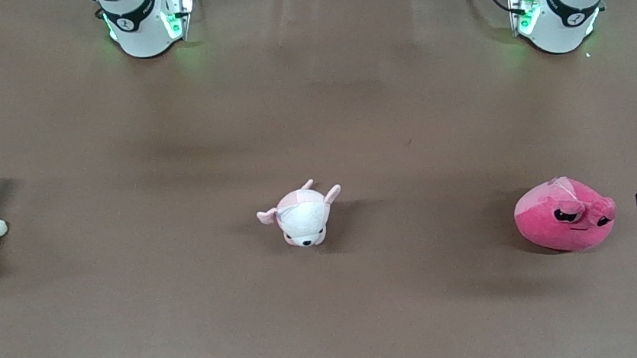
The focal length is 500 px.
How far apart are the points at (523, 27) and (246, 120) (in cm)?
74.0
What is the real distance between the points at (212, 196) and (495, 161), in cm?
66.0
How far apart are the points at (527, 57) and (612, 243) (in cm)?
50.6
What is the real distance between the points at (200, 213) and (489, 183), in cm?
66.2
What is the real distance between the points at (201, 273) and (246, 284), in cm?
10.1
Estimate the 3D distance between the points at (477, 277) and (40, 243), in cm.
96.7
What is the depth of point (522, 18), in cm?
129.4
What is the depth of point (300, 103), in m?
1.237
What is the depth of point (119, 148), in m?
1.204
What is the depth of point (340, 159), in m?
1.180
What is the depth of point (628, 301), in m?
1.053
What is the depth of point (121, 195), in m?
1.163
